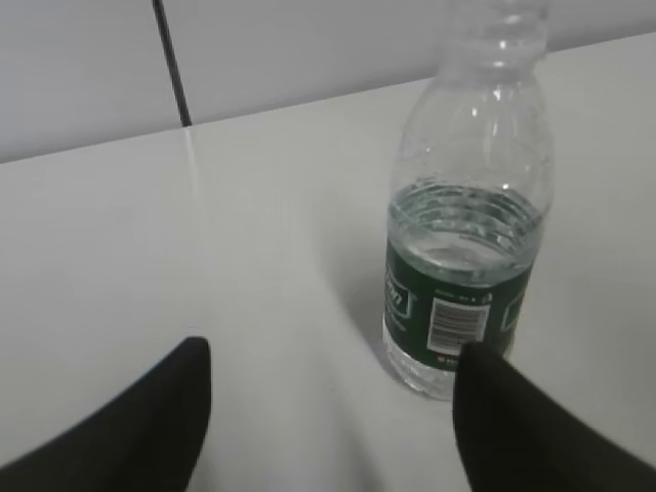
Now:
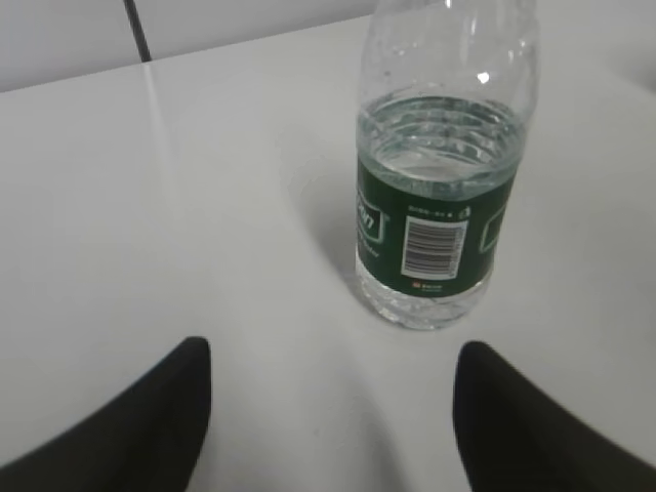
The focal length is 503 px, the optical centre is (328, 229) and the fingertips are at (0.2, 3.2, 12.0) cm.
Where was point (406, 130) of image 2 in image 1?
[432, 214]
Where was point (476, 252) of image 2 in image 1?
[498, 331]
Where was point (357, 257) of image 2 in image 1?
[384, 326]
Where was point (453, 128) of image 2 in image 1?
[475, 214]
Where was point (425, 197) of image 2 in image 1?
[451, 283]
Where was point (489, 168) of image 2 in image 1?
[508, 258]
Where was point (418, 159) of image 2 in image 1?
[443, 241]
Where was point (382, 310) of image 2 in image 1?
[407, 378]
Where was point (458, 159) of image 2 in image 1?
[480, 243]
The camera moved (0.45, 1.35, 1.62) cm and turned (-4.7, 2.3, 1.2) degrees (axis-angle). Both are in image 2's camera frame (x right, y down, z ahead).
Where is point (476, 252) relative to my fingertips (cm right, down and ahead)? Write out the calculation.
In image 1: (498, 331)
Lens distortion: small
Corrected for the turn = (498, 331) rotated by (4.7, -2.3, -1.2) degrees = (475, 284)
Parallax in y = 284 - 252 = 32 px
Pixels from centre = 284 - 229 = 55 px
Depth = (focal length · move down - pixels from centre · move ahead) / parallax = (503 · 1.35 - 55 · 1.62) / 32 = (679.05 - 89.1) / 32 = 589.95 / 32 = 18.4 cm
Right of the camera = (x - centre x) · depth / focal length = (476 - 328) · 18.4 / 503 = 5.4 cm
Down from the camera = (y - centre y) · depth / focal length = (252 - 229) · 18.4 / 503 = 0.8 cm
Offset = (right, down, depth) - fingertips = (5.4, 0.8, 18.4) - (0.2, 3.2, 12.0) = (5.2, -2.4, 6.4) cm
If I closed now, would that point be between the fingertips? no
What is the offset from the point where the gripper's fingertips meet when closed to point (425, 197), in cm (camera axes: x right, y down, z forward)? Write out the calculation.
In image 1: (451, 283)
Lens distortion: small
Corrected for the turn = (451, 283) rotated by (4.7, -2.3, -1.2) degrees = (430, 239)
Parallax in y = 239 - 197 = 42 px
Pixels from centre = 239 - 229 = 10 px
Depth = (focal length · move down - pixels from centre · move ahead) / parallax = (503 · 1.35 - 10 · 1.62) / 42 = (679.05 - 16.2) / 42 = 662.85 / 42 = 15.8 cm
Right of the camera = (x - centre x) · depth / focal length = (425 - 328) · 15.8 / 503 = 3.0 cm
Down from the camera = (y - centre y) · depth / focal length = (197 - 229) · 15.8 / 503 = -1.0 cm
Offset = (right, down, depth) - fingertips = (3.0, -1.0, 15.8) - (0.2, 3.2, 12.0) = (2.8, -4.2, 3.8) cm
If I closed now, would that point be between the fingertips? no
